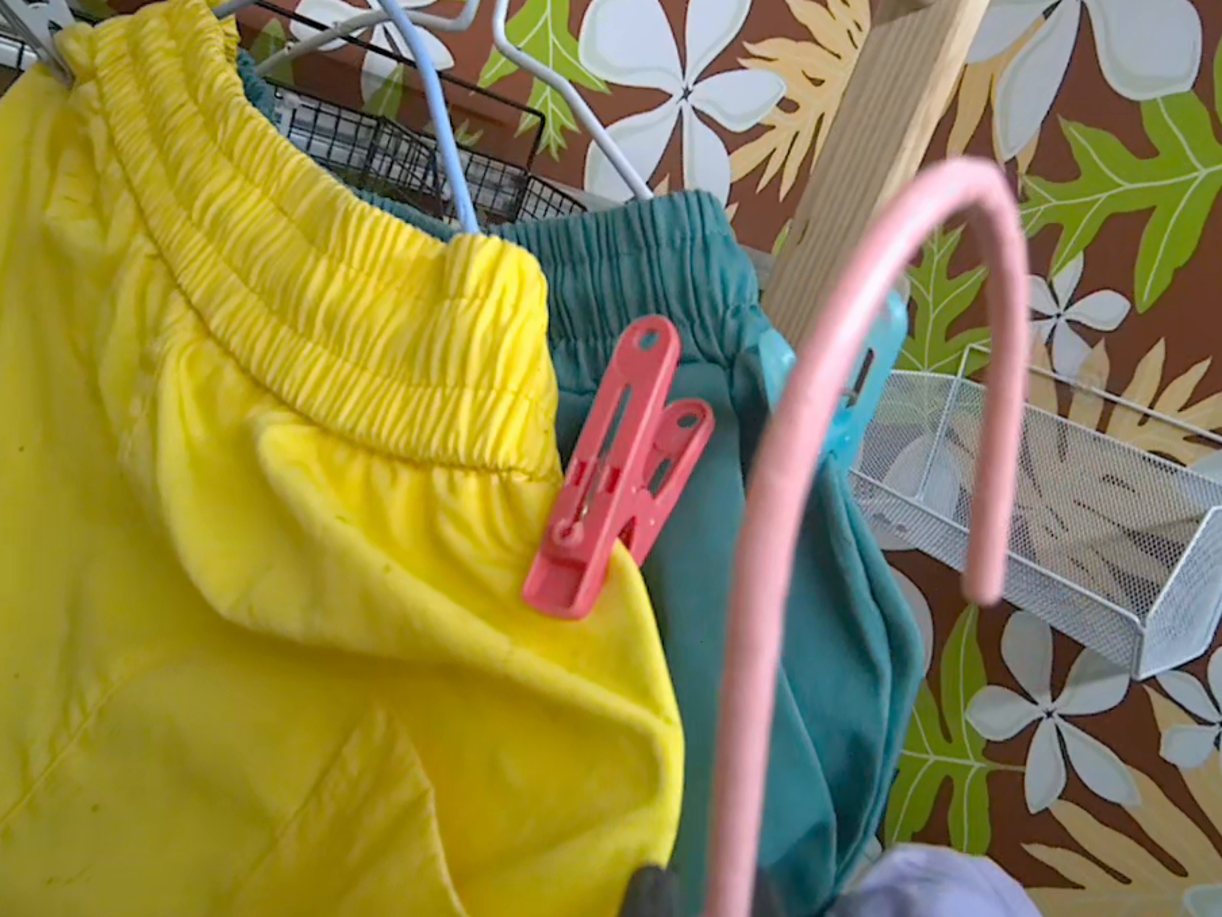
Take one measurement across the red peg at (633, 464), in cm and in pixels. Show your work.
Physical size ≈ 5.2 cm
Endpoints: (571, 618), (681, 346)
Size in pixels = sqrt((681 - 571)^2 + (618 - 346)^2) = 293 px
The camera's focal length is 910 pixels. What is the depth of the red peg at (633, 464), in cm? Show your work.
Depth = focal length * physical size / size in pixels = 910 * 5.2 / 293 = 16.2 cm
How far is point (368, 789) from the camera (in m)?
0.184
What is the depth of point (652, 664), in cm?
15.0
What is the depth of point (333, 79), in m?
0.567
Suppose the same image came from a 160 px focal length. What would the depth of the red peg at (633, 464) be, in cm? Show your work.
Depth = focal length * physical size / size in pixels = 160 * 5.2 / 293 = 2.8 cm
